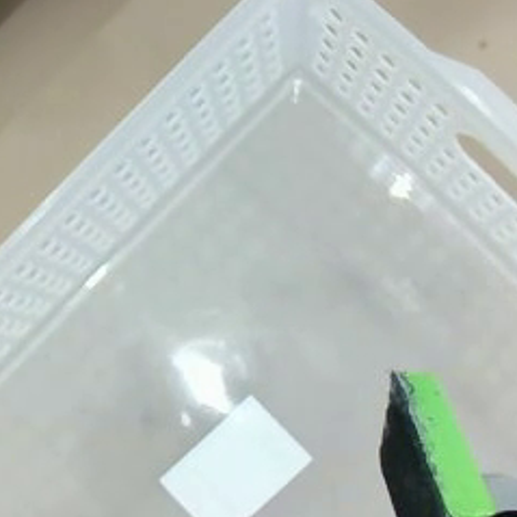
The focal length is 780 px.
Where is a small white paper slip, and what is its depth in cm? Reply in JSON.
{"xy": [243, 466], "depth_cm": 29.9}
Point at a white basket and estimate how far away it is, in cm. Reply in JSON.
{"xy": [286, 219], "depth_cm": 30.9}
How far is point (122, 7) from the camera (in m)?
0.335
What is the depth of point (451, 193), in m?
0.289
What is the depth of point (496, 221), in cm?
27.3
